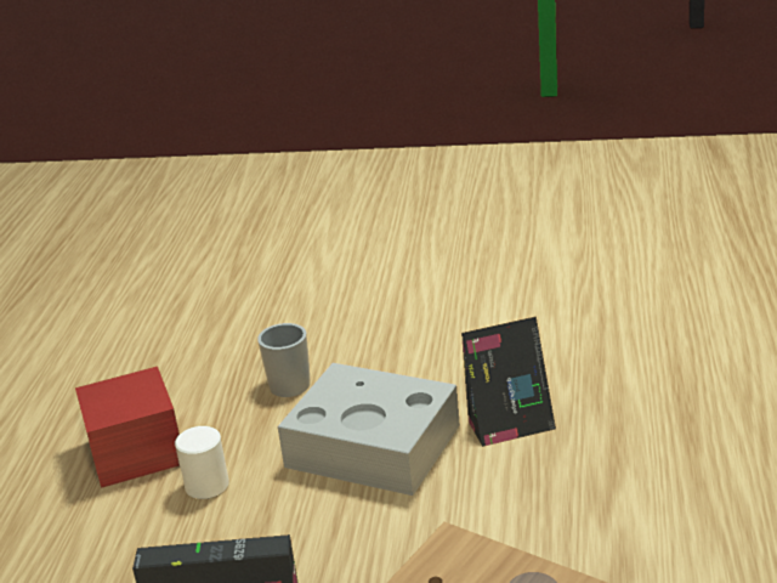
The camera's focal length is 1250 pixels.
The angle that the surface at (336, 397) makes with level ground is 0 degrees.
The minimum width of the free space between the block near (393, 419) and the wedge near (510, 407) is 0.6 cm.
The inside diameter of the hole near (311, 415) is 1.7 cm.
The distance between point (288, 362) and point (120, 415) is 11.1 cm.
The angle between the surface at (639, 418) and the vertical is 90 degrees.
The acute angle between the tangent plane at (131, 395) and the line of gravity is 90 degrees.
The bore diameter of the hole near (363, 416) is 2.6 cm.
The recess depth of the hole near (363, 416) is 0.4 cm.
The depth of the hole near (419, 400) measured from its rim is 0.7 cm.
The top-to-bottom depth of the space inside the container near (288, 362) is 3.4 cm.
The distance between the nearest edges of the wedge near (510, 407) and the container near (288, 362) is 10.8 cm.
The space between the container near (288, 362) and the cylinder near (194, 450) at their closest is 7.7 cm.
